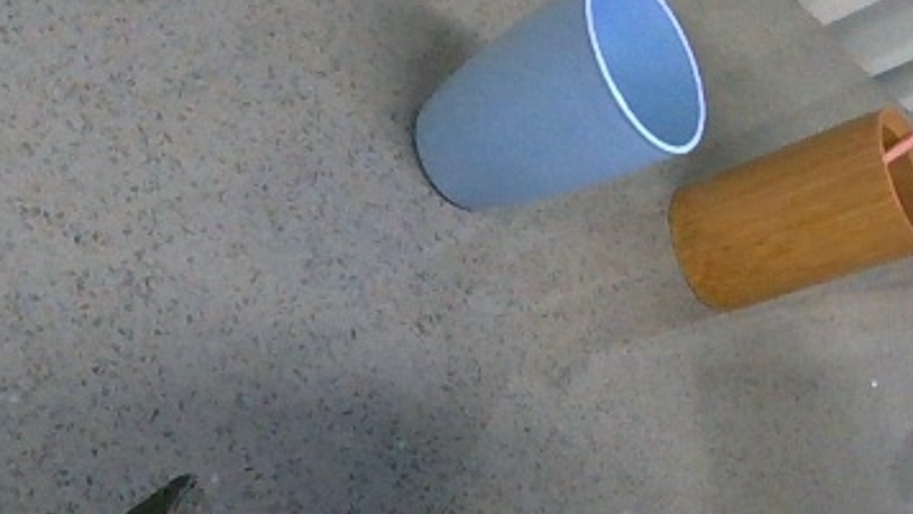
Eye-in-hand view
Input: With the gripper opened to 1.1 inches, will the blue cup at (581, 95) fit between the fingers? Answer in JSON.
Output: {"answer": false}
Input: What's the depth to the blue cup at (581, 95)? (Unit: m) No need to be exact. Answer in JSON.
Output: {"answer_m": 0.36}
